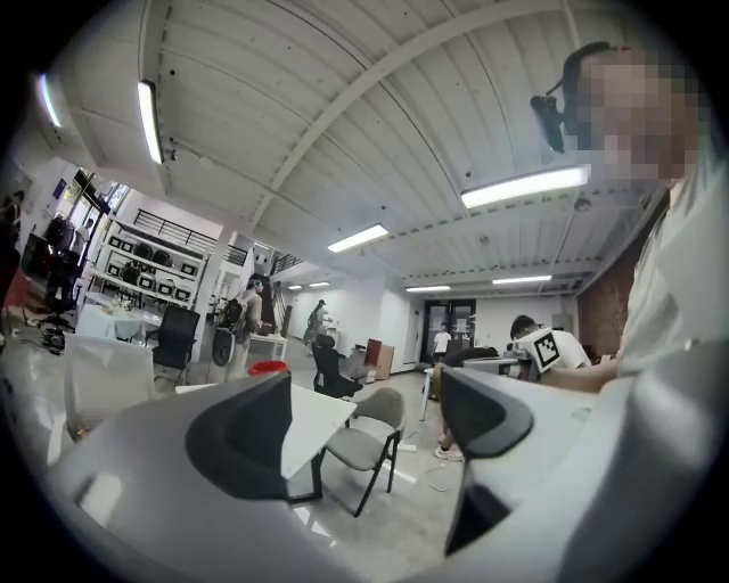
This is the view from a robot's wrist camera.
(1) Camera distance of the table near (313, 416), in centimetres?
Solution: 70.9 centimetres
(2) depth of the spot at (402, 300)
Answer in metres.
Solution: 5.274 metres
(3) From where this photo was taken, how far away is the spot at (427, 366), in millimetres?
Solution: 5535 millimetres
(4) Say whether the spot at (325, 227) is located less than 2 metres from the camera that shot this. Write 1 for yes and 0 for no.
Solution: 0
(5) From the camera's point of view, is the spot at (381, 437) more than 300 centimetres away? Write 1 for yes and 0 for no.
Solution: 0
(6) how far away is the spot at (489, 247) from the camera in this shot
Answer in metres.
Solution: 2.673 metres
